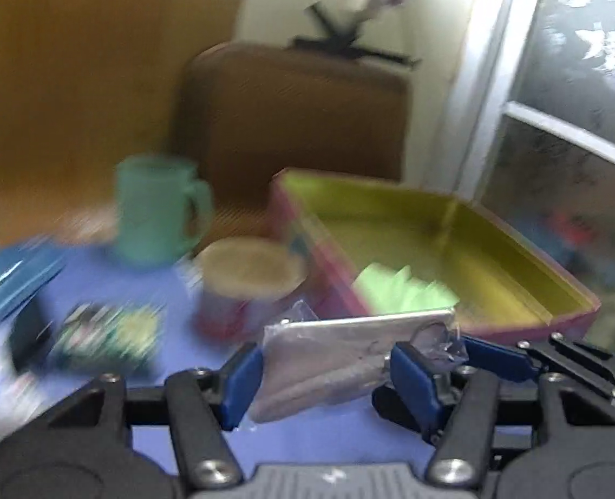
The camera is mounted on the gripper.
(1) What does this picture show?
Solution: It shows a robotic gripper pinching a shiny flat packet over a table with a mug, a tub and an open box on it.
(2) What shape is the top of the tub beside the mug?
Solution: It is round.
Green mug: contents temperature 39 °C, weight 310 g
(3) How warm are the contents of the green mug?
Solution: The contents of the green mug are at 39 °C.
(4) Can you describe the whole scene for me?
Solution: A black and blue gripper is holding a thin, shiny packet in clear wrapping above a blue-covered table. Behind it, slightly blurred, are a green mug, a round tub, some small packets and an open box with a yellowish inside. A brown chair back and a glass-paned door or window can be seen in the background.
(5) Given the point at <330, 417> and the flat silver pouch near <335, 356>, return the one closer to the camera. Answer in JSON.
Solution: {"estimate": "flat silver pouch near <335, 356>"}
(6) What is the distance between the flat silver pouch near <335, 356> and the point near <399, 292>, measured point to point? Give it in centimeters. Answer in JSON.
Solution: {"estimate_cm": 25.1}
